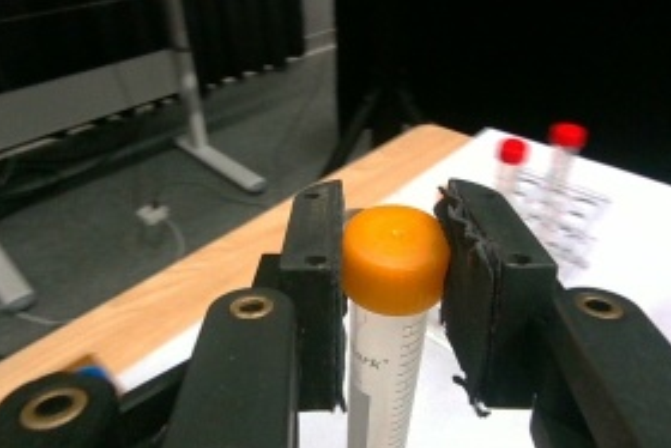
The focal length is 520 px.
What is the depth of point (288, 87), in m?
2.455
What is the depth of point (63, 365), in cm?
39.5
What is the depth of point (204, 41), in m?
2.259
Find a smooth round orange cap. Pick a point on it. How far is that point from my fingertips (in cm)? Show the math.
Where the fingertips would meet: pixel (389, 243), depth ≈ 11.4 cm
Smooth round orange cap: pixel (396, 252), depth ≈ 8.6 cm
Ahead = object depth − fingertip depth = 8.6 − 11.4 = -2.8 cm
Right of the fingertips ≈ -0.1 cm
Down from the fingertips ≈ 0.0 cm
Straight-line distance = √(ahead² + right² + down²) = √((-2.8)² + (-0.1)² + 0.0²) = 2.8 cm
